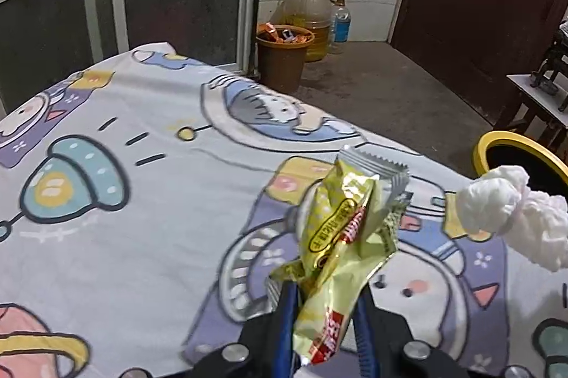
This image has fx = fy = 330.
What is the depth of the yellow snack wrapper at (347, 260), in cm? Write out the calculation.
Real size ≈ 2.9 cm
Edge pixels: (301, 237), (373, 274)
Apparent size = √((373 - 301)² + (274 - 237)²) = 81 px
Distance from the camera = focal length × real size / apparent size = 330 × 2.9 / 81 = 11.8 cm
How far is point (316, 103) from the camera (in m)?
1.463
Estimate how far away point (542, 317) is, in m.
0.267
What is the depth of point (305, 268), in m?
0.118
